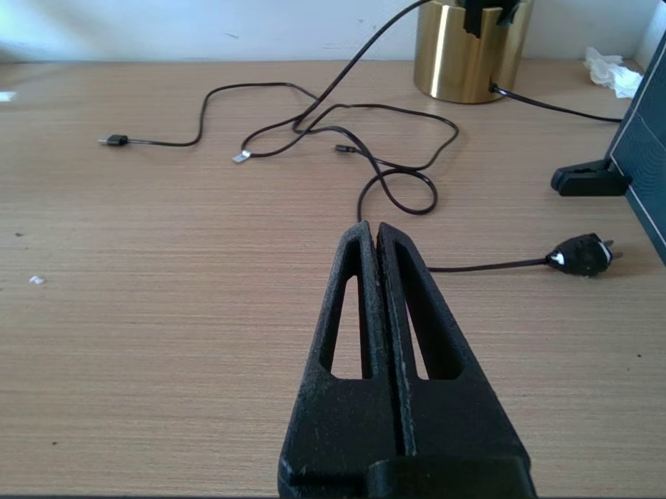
- range to the surface at (x=548, y=118) (cm): 51.0
- closest to lens, the surface at (x=641, y=53) or the surface at (x=417, y=138): surface at (x=417, y=138)
- camera-to-surface at (x=519, y=49) distance (cm): 50.6
